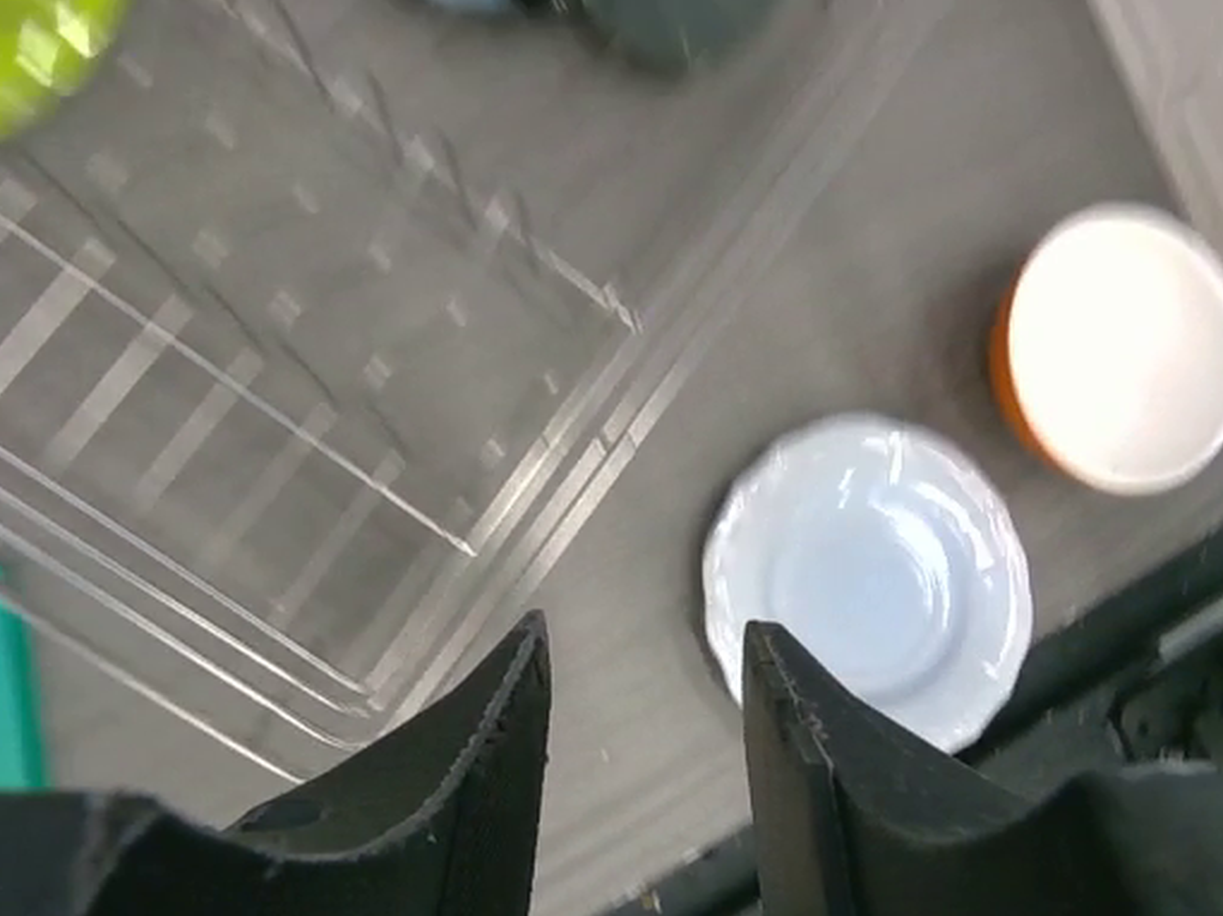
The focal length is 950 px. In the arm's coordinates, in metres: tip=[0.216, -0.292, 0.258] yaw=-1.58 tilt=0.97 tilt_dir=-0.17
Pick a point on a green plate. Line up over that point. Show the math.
Green plate: at (10, 20)
Spot straight below the gripper: (522, 610)
Offset right in the image ≈ -0.183 m
Offset up in the image ≈ 0.205 m
Image right, in the arm's axes = (cos(yaw), sin(yaw)) = (cos(-1.58), sin(-1.58)) = (-0.009, -1.000)
Image up, in the arm's axes = (-sin(yaw), cos(yaw)) = (1.000, -0.009)
Move = offset right * image right + offset up * image up = -0.183 * (-0.009, -1.000) + 0.205 * (1.000, -0.009) = (0.207, 0.181) m
Target = tip + move = (0.216, -0.292) + (0.207, 0.181) = (0.423, -0.111) m
Distance to move = sqrt(0.207^2 + 0.181^2) = 0.275 m
Lined up already (within 0.02 m)? 0.275 >= 0.02, so no
